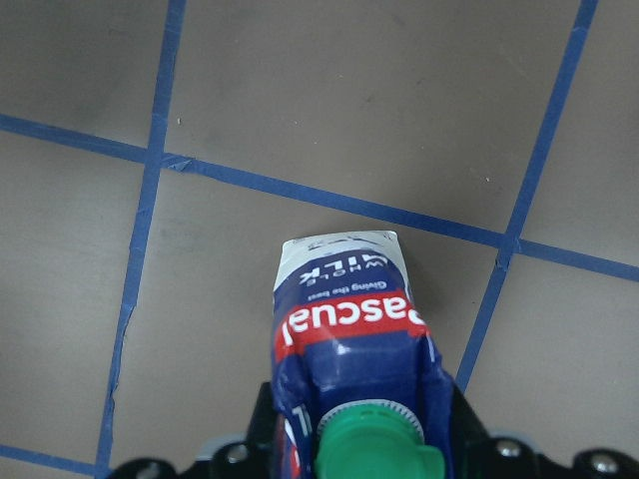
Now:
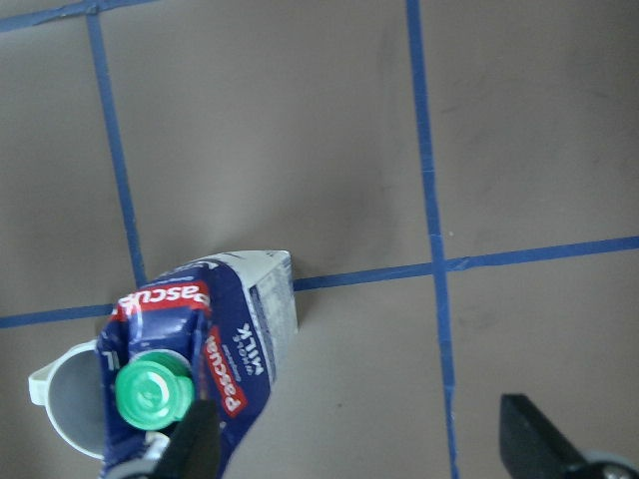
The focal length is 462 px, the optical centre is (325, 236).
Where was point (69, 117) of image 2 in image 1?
out of view
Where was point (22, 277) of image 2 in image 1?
out of view
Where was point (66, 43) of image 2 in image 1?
out of view
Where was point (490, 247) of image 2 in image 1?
[220, 157]
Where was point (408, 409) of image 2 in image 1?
[73, 314]
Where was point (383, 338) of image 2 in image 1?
[65, 220]
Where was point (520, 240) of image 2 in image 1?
[257, 161]
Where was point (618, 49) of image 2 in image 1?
out of view
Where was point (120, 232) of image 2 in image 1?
out of view
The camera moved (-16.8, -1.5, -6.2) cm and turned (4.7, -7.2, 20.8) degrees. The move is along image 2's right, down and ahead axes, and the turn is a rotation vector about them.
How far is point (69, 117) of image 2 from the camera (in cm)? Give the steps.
Match in image 1: out of view, so can't triangulate
Estimated depth ≈ 36.8 cm
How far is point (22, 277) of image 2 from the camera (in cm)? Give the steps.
Match in image 1: out of view, so can't triangulate
Estimated depth ≈ 39.3 cm
